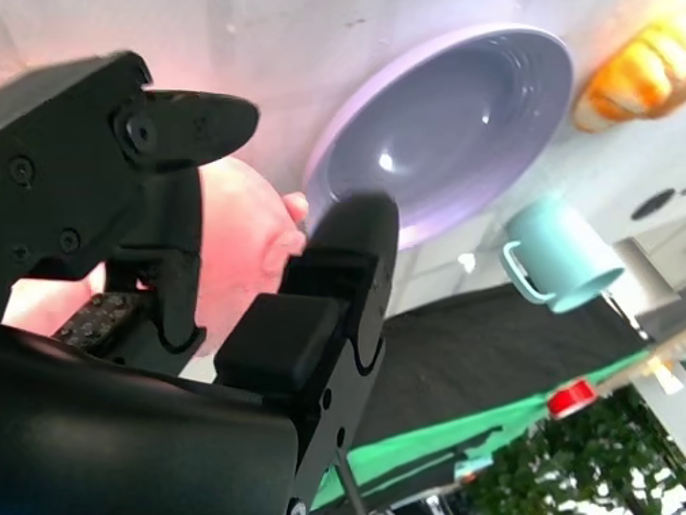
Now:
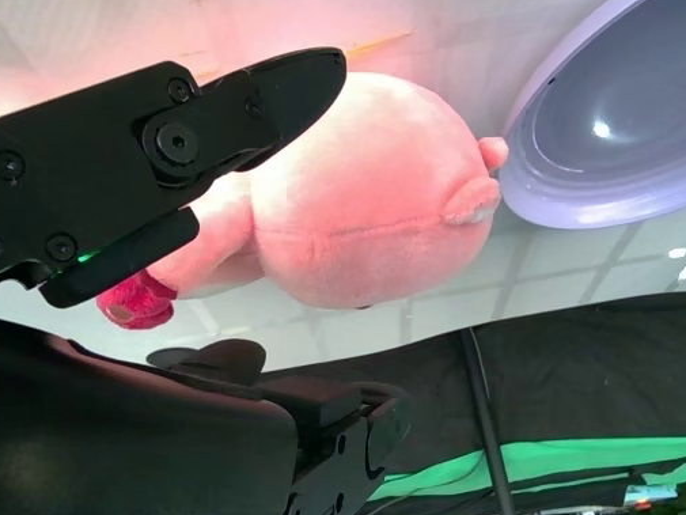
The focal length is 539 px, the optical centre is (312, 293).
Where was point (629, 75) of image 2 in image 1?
[391, 133]
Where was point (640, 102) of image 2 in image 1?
[403, 152]
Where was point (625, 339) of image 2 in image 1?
[431, 337]
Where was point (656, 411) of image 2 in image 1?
[464, 394]
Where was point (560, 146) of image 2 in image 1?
[349, 190]
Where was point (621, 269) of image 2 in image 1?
[415, 282]
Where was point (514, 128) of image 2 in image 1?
[310, 181]
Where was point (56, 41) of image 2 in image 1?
out of view
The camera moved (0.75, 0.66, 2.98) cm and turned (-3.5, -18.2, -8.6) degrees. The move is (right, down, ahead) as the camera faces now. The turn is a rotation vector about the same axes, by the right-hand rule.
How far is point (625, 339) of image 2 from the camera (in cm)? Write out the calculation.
In image 1: (431, 337)
Lens distortion: small
Corrected for the turn = (431, 337) rotated by (3.5, 18.2, 8.6) degrees = (623, 341)
Disparity in x = 623 - 625 = -2 px, too small to triangulate
Depth by eye ≈ 84.5 cm
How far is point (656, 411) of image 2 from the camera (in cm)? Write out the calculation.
In image 1: (464, 394)
Lens distortion: small
Corrected for the turn = (464, 394) rotated by (3.5, 18.2, 8.6) degrees = (653, 411)
Disparity in x = 653 - 656 = -3 px, too small to triangulate
Depth by eye ≈ 80.4 cm
